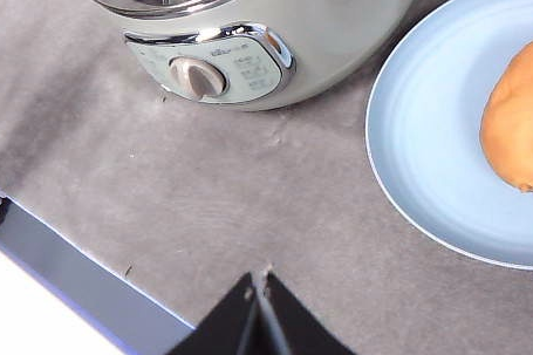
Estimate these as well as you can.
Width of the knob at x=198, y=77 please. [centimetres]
I'd put it at 3.9 centimetres.
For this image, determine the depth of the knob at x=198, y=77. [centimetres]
35.4 centimetres, roughly.
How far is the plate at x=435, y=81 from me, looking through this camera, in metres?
0.371 metres.
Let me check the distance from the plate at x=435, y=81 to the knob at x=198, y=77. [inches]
The distance is about 6.5 inches.
